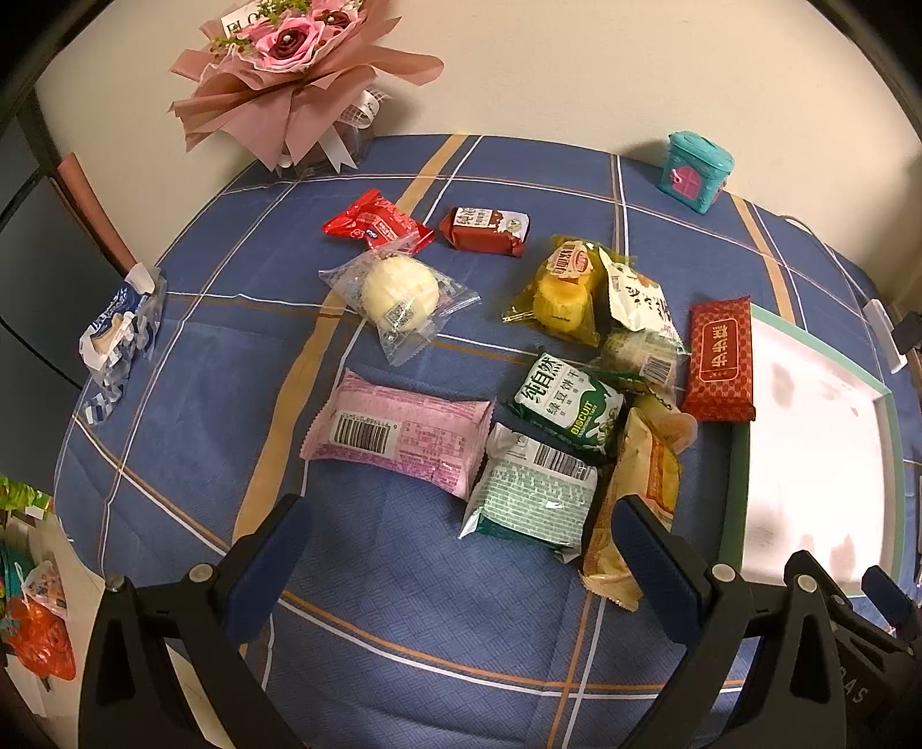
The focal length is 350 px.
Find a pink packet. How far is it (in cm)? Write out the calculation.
Position in the image: (398, 434)
Endpoints: (387, 469), (407, 391)
Size in pixels = sqrt((407 - 387)^2 + (469 - 391)^2) = 81 px
Real size ≈ 4.8 cm
Depth = focal length * real size / size in pixels = 350 * 4.8 / 81 = 20.7 cm
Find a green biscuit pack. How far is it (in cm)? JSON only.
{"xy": [568, 407], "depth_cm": 20.6}
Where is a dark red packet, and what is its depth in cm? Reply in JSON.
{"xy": [721, 360], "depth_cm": 21.0}
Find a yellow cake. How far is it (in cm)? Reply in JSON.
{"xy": [562, 294], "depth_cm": 22.9}
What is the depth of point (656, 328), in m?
0.230
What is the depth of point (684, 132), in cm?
28.5
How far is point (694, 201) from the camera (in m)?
0.323
